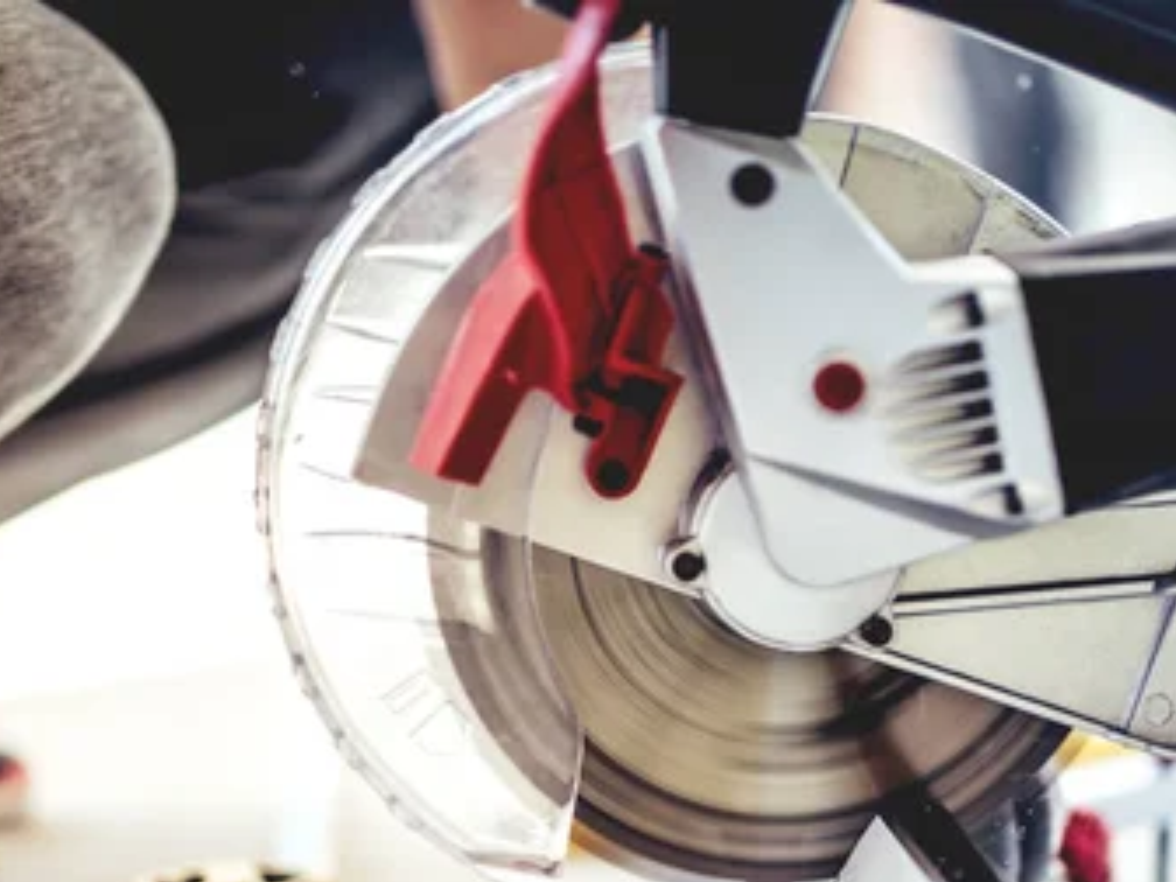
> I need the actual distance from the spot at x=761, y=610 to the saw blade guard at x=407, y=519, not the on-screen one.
5.3 inches
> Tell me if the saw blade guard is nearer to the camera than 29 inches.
No
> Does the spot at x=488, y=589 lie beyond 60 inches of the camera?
No
